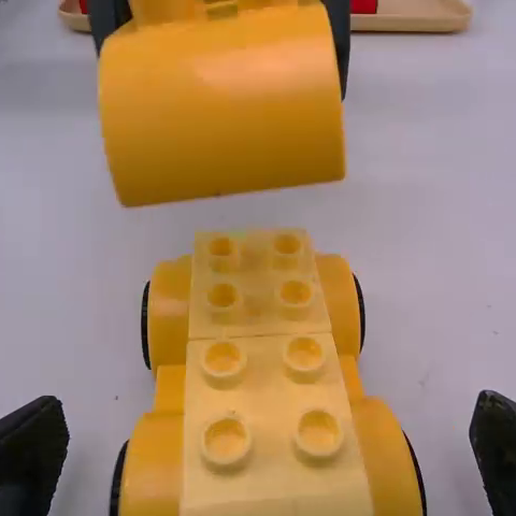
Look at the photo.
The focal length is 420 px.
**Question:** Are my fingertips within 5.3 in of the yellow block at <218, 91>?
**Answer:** Yes.

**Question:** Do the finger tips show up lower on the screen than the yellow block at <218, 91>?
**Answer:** Yes.

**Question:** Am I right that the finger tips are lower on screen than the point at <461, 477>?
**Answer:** No.

